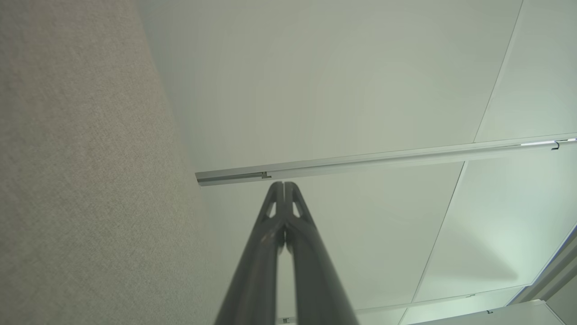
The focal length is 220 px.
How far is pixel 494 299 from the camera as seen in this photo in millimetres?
1394

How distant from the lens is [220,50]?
598 mm

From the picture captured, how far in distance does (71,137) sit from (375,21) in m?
0.729

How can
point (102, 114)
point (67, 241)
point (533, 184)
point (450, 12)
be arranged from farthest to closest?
point (533, 184)
point (450, 12)
point (102, 114)
point (67, 241)

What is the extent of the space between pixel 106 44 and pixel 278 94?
0.496 m

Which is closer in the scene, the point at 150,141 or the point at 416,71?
the point at 150,141

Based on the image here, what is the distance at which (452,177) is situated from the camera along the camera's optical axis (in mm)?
896

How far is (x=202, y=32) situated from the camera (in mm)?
570

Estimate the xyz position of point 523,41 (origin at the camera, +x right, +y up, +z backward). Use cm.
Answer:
(75.3, 41.9, -64.9)

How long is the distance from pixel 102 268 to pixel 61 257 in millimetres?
40

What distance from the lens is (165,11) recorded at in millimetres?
533

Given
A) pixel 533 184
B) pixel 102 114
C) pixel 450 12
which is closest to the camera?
pixel 102 114

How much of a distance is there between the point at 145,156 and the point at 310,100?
21.30 inches

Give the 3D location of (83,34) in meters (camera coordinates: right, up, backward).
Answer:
(-0.190, 0.128, -0.192)

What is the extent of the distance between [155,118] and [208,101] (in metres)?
0.375

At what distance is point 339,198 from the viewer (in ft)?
2.933

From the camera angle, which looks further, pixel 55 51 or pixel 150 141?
pixel 150 141

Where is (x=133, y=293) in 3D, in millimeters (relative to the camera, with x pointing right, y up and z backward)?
(-156, -122, -215)

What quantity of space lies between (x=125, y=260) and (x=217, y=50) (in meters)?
0.572

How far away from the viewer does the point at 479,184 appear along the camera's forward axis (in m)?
0.917

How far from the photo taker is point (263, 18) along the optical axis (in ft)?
1.895

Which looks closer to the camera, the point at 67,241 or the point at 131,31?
the point at 67,241

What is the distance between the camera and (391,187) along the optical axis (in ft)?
2.915
